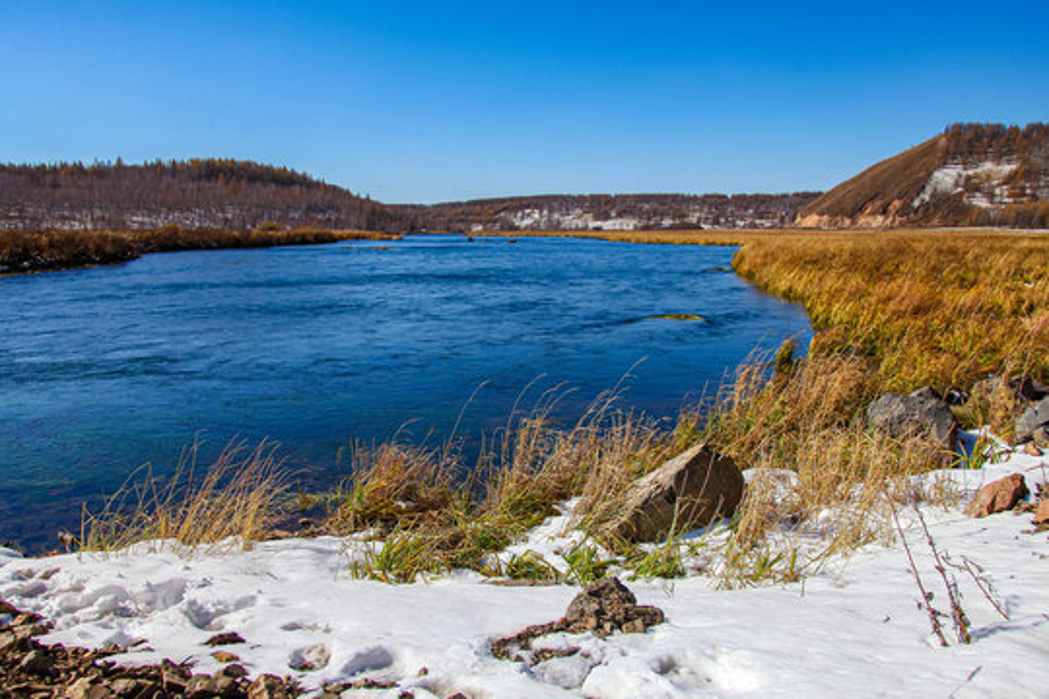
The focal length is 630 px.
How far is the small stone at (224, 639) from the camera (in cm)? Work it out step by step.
Edges: (203, 643), (244, 639)
Physical size ≈ 19.9 cm
Size in pixels = √((244 - 203)² + (643 - 639)²) = 41 px
Depth = focal length · physical size / size in pixels = 630 · 19.9 / 41 = 305.8 cm
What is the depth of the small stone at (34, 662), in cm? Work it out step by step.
Edges: (19, 662), (53, 662)
Physical size ≈ 14.6 cm
Size in pixels = 53 - 19 = 34 px
Depth = focal length · physical size / size in pixels = 630 · 14.6 / 34 = 270.5 cm
